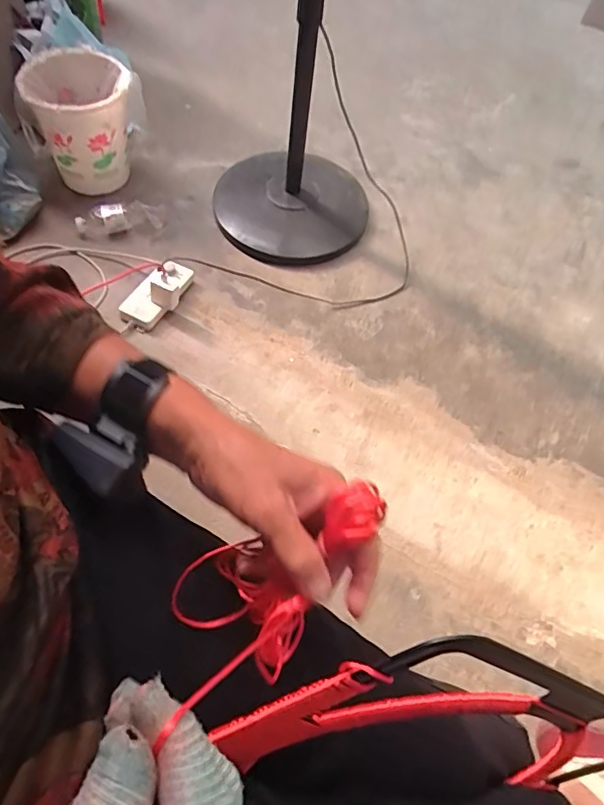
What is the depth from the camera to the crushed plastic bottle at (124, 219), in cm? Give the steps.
Edges: (74, 223), (162, 214)
Actual size across the line of sight ≈ 21.0 cm
Apparent size = √((162 - 74)² + (223 - 214)²) = 88 px
Focal length ≈ 530 px
Depth = focal length × actual size / apparent size = 530 × 21.0 / 88 = 126.5 cm
